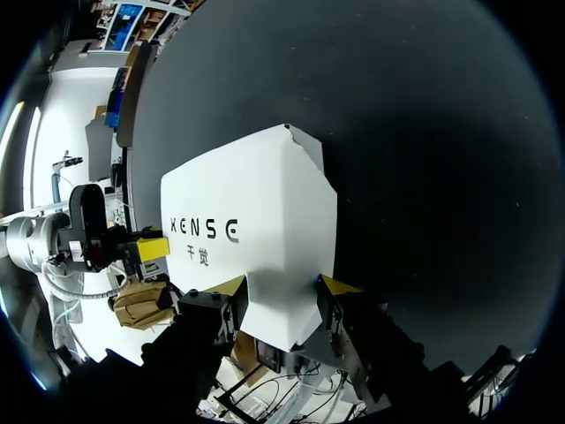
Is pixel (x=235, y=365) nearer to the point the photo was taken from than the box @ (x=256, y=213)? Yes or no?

No

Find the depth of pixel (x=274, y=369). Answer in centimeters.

Approximately 84.6 centimeters

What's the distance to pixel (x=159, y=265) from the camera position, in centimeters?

Approximately 39.3 centimeters

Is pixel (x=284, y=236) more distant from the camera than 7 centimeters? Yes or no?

Yes

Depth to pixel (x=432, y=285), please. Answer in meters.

Approximately 0.085 meters

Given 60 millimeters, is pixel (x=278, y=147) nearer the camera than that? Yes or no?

No

